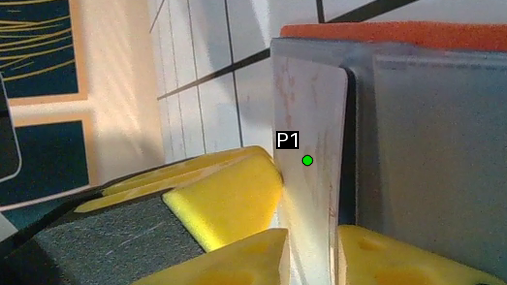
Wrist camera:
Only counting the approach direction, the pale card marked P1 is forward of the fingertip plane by 25 mm.
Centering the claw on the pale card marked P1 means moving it 1 mm to the left and 8 mm up.
